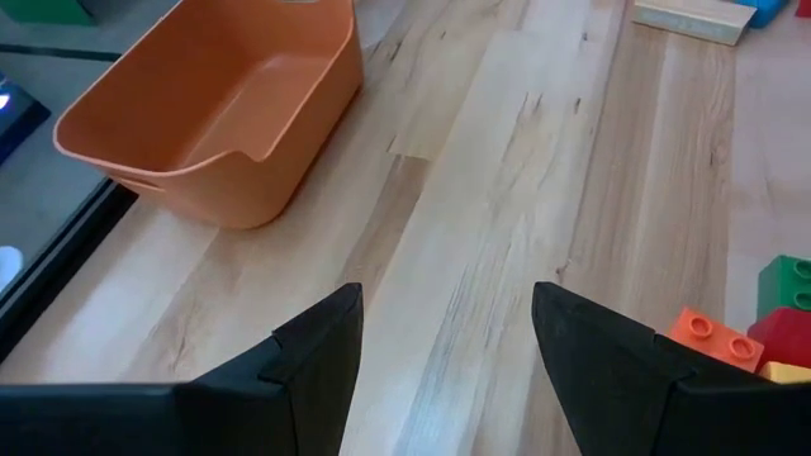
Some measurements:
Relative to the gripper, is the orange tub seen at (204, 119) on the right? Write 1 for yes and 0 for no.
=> 0
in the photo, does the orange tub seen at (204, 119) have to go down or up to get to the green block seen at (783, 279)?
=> down
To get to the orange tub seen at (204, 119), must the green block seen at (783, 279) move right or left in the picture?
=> left
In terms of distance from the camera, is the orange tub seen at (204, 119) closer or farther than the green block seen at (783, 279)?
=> farther
